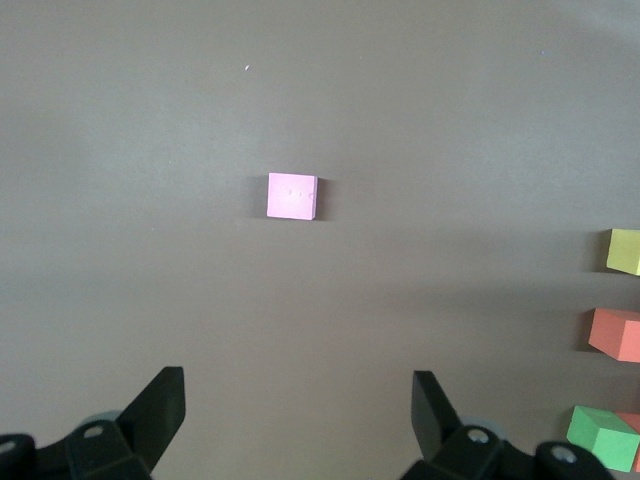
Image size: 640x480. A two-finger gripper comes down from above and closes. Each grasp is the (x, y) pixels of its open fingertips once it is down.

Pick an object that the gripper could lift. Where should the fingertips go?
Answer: [[265, 194], [323, 198]]

